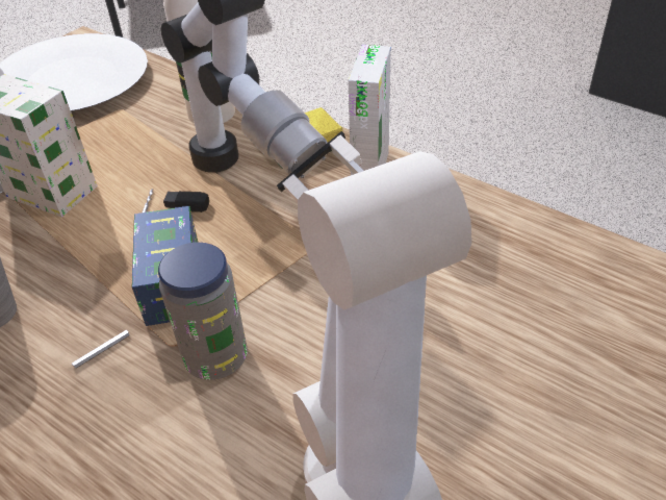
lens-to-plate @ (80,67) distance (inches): 48.5
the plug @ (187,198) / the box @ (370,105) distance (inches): 10.9
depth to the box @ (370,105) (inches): 34.3
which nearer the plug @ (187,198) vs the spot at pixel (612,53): plug @ (187,198)
